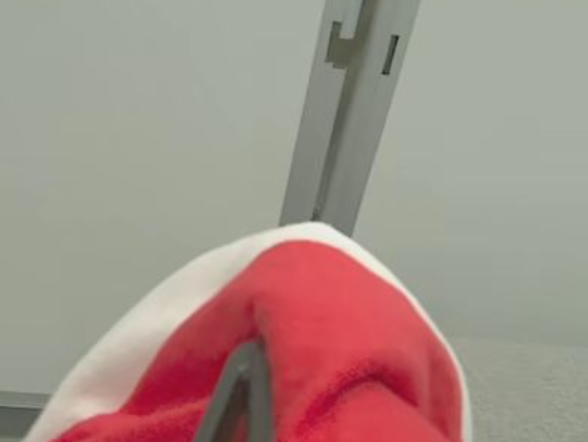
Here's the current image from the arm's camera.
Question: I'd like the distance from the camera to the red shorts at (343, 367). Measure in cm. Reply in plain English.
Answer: In camera coordinates, the red shorts at (343, 367) has a depth of 9.3cm.

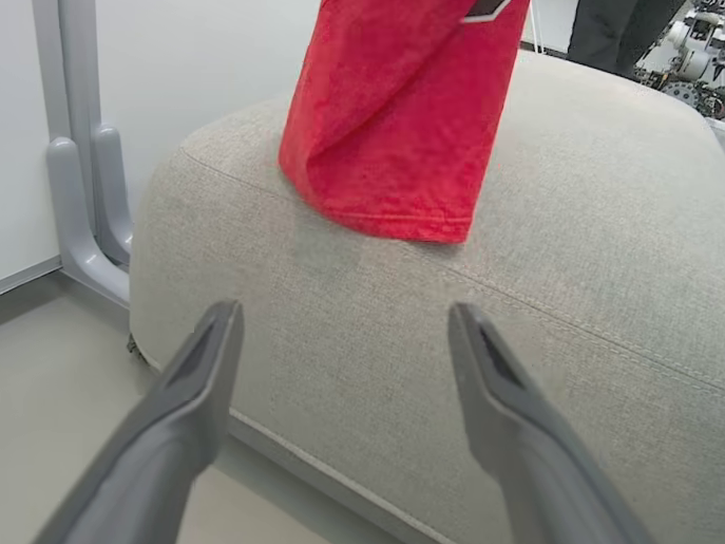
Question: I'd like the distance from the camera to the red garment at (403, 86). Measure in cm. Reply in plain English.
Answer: In camera coordinates, the red garment at (403, 86) has a depth of 34.2cm.

